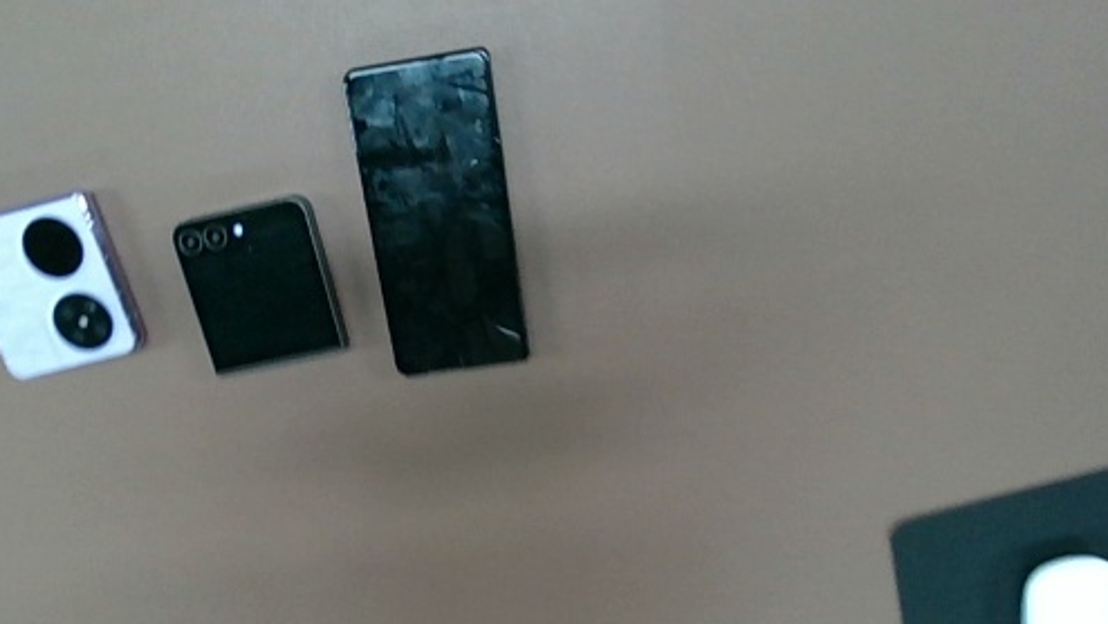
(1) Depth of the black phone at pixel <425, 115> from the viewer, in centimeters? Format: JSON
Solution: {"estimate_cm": 42.0}
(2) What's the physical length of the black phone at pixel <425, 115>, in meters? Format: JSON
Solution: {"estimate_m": 0.154}
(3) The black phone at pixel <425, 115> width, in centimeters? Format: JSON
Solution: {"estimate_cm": 7.0}
